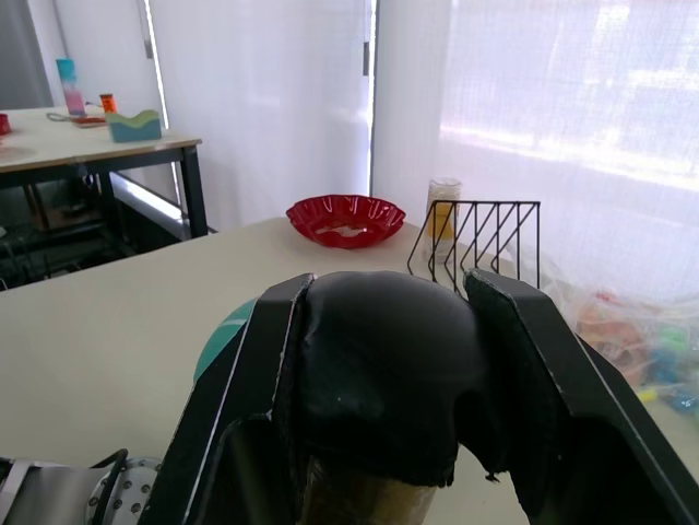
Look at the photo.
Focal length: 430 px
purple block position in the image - Not in frame.
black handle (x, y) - (377, 361)
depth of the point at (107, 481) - 28 centimetres.
